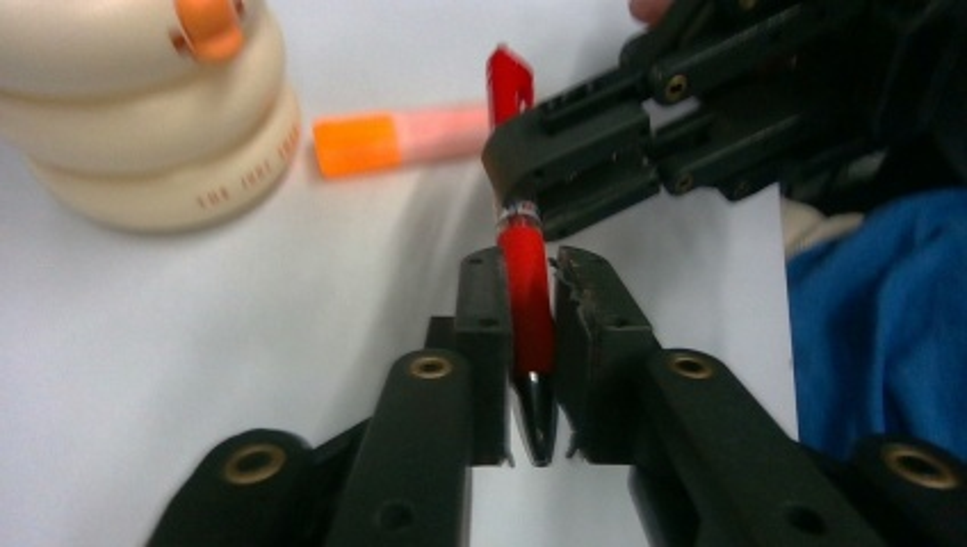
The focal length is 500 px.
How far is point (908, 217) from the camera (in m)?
0.277
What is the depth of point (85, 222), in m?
0.199
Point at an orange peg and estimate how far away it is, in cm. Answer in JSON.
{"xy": [208, 23], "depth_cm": 14.1}
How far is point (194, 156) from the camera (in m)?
0.171
